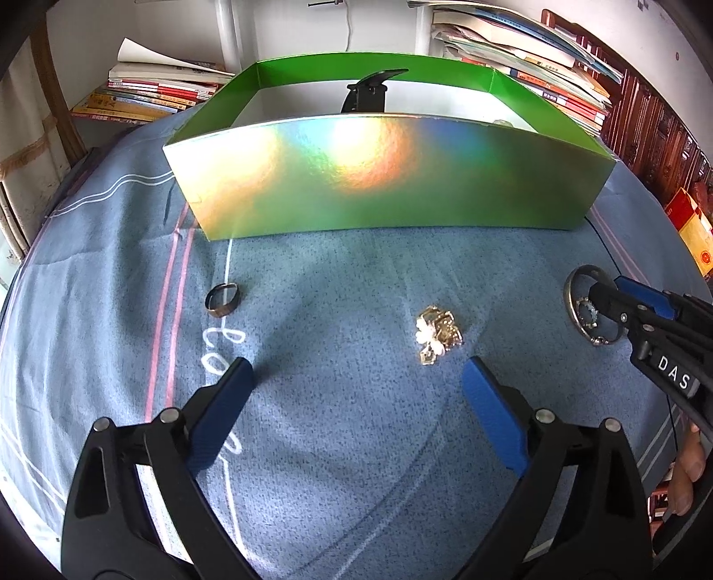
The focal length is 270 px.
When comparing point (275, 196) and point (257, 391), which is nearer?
point (257, 391)

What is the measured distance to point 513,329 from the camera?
0.416 ft

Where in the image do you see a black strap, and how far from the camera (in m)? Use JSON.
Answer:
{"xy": [368, 92], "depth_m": 0.133}

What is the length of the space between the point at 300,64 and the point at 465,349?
29.9 centimetres

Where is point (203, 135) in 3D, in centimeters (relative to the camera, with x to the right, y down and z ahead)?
(-6.9, -6.7, 9.7)

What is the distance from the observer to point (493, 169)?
124 mm

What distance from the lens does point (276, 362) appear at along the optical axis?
119mm

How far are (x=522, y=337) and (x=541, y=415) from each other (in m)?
0.07

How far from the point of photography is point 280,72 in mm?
221

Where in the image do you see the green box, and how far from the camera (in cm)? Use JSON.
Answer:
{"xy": [392, 179], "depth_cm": 13.1}

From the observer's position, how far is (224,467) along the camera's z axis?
0.293 feet

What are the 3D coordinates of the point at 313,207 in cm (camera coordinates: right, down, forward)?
(-2.3, -4.1, 14.4)

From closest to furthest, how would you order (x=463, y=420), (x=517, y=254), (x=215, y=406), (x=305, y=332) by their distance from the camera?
(x=215, y=406) → (x=463, y=420) → (x=305, y=332) → (x=517, y=254)

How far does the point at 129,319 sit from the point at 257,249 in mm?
98

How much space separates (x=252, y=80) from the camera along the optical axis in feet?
0.67

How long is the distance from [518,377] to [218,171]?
0.589ft

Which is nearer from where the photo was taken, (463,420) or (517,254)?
(463,420)

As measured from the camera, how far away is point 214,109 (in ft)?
0.47

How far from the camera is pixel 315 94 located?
0.25m
